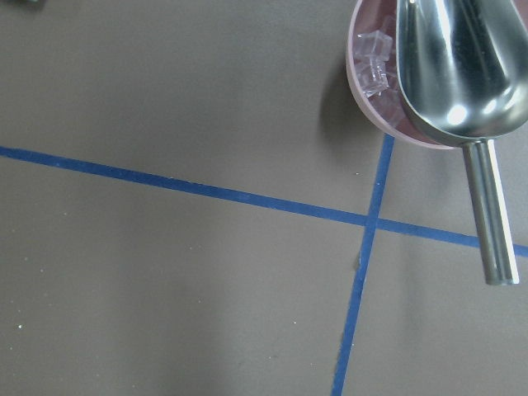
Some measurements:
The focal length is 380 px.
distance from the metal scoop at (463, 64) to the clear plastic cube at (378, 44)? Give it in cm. 7.2 centimeters
